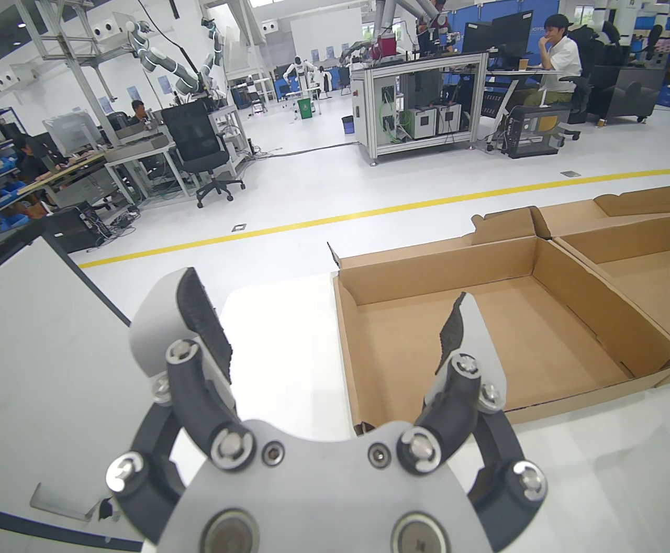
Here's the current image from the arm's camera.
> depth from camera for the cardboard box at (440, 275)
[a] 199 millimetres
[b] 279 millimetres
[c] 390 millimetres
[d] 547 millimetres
[c]
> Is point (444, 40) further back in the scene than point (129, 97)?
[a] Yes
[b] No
[b]
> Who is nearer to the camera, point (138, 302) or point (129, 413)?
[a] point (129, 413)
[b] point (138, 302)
[a]
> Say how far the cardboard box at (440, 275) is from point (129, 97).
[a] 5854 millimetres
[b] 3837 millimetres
[a]
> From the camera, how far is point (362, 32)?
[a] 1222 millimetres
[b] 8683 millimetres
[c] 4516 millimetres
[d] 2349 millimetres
[c]
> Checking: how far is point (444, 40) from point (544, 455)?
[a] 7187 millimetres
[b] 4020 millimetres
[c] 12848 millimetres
[b]
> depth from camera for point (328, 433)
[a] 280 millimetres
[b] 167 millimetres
[a]
